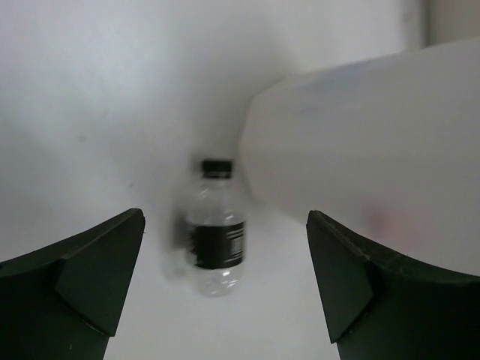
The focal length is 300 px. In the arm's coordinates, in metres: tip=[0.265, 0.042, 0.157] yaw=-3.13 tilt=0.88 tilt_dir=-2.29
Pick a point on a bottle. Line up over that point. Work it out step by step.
Bottle: pixel (215, 220)
Spot straight below the gripper: (123, 166)
Offset right in the image ~ 0.064 m
Offset up in the image ~ -0.053 m
Image right, in the arm's axes = (cos(yaw), sin(yaw)) = (cos(-3.13), sin(-3.13)) = (-1.000, -0.012)
Image up, in the arm's axes = (-sin(yaw), cos(yaw)) = (0.012, -1.000)
Move = offset right * image right + offset up * image up = 0.064 * (-1.000, -0.012) + (-0.053) * (0.012, -1.000) = (-0.065, 0.052) m
Target = tip + move = (0.265, 0.042) + (-0.065, 0.052) = (0.200, 0.094) m
Length of the move = sqrt((-0.065)**2 + 0.052**2) = 0.083 m
Lined up already (within 0.02 m)? 0.083 >= 0.02, so no
